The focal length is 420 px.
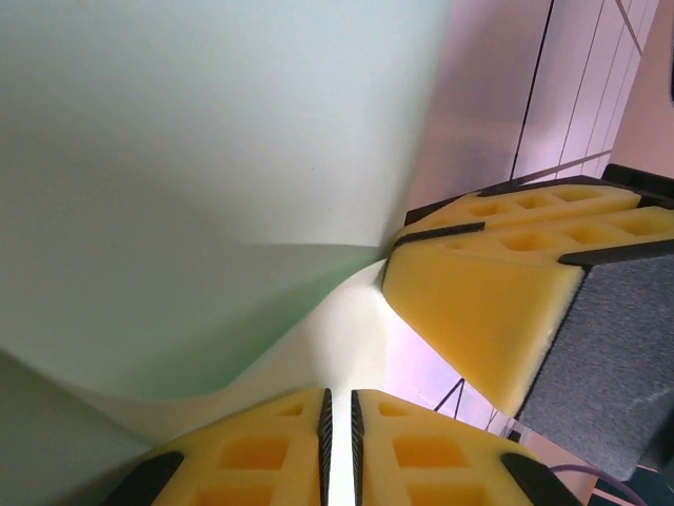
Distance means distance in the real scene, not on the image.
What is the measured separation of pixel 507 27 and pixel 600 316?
0.322 ft

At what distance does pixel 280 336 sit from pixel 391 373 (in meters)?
0.063

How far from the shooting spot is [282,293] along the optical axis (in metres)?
0.080

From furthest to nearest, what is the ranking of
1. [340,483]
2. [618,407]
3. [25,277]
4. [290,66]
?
[340,483] > [618,407] > [290,66] > [25,277]

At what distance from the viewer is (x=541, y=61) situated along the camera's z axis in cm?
16.8

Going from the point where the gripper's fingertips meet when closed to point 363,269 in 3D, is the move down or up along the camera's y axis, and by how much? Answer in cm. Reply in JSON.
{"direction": "up", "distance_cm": 3.1}

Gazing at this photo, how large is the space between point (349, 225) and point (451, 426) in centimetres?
4.5

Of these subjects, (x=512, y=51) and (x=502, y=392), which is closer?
(x=502, y=392)

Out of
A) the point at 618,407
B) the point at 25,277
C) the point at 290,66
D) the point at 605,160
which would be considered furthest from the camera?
the point at 605,160

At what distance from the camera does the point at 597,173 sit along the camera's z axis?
42.8 centimetres

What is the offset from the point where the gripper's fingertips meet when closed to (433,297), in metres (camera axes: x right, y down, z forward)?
(0.021, -0.025, 0.001)

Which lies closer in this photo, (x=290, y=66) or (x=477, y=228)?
(x=290, y=66)

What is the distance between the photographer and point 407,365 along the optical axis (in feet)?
0.471

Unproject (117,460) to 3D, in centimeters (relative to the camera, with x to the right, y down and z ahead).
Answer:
(-3.2, 3.0, 6.1)

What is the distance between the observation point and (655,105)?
0.484 m

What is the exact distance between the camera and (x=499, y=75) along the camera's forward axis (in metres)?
0.136

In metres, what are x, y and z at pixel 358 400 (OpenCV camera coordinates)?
(0.005, 0.029, 0.084)

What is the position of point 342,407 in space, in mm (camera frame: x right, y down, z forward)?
(2, 41, 114)

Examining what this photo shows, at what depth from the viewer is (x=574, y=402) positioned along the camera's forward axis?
86 mm

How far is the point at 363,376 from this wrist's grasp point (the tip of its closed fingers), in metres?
0.026

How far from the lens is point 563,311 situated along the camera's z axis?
3.05 inches

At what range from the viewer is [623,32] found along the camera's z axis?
30.7 cm

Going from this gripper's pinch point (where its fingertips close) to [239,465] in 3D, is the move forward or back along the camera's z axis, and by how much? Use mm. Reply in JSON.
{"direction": "back", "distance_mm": 24}

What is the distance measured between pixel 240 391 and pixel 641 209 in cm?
9.9

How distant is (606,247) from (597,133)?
13.35 inches

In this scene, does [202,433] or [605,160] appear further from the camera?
[605,160]
